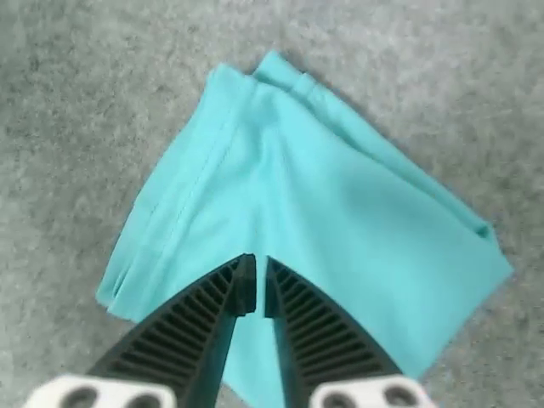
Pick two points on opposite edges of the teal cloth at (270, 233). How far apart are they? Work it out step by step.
Physical size ≈ 18.0 cm
Edge pixels: (160, 160), (442, 348)
Size in the image = √((442 - 160)² + (348 - 160)²) = 339 px
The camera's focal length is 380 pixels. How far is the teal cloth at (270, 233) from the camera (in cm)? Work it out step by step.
Distance from the camera = focal length × physical size / size in the image = 380 × 18.0 / 339 = 20.2 cm
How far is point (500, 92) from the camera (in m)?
0.19
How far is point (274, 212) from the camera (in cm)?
20.3
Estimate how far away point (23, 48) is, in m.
0.21
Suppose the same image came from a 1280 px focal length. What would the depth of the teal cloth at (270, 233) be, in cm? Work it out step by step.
Distance from the camera = focal length × physical size / size in the image = 1280 × 18.0 / 339 = 68.0 cm
